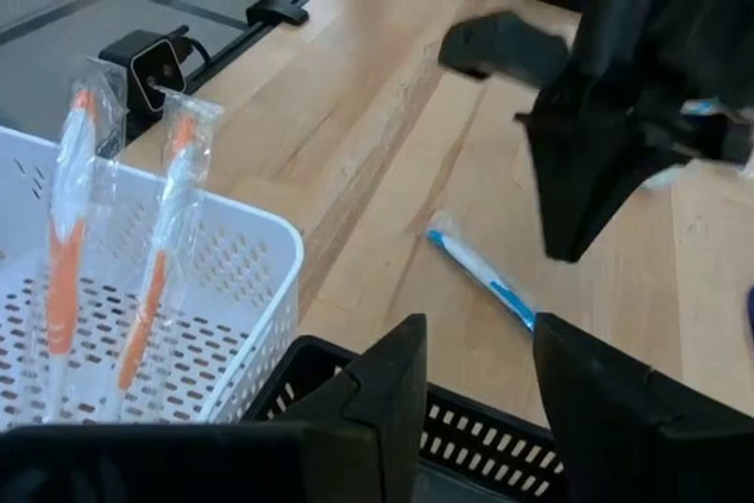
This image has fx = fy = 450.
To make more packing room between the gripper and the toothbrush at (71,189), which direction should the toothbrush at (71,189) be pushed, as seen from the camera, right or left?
left
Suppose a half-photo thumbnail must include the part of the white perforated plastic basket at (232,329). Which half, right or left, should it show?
left
